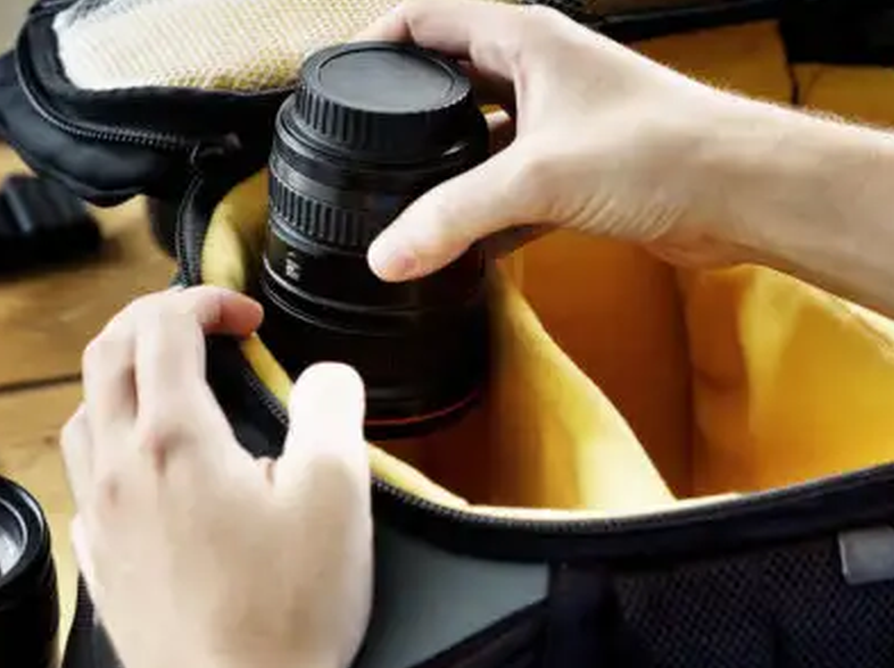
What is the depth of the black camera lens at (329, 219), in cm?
65.2
